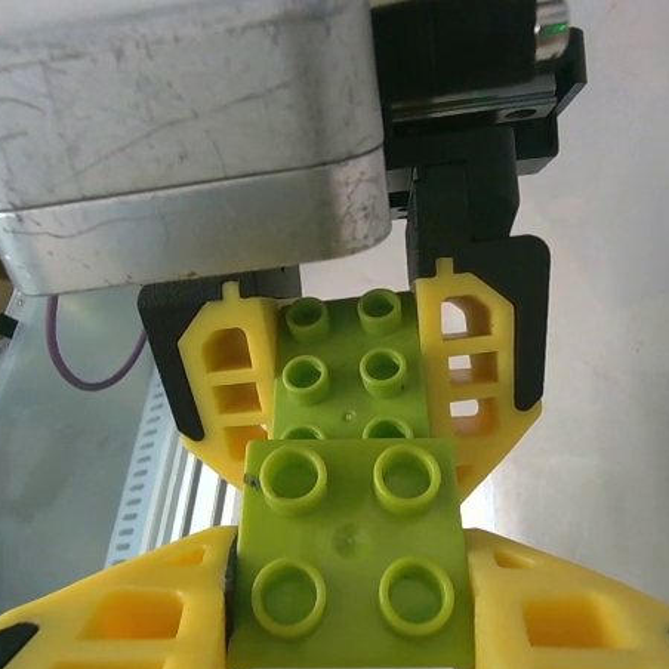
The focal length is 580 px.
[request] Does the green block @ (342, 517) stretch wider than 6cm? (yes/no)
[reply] No
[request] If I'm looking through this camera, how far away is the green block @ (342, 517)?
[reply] Around 8.3cm
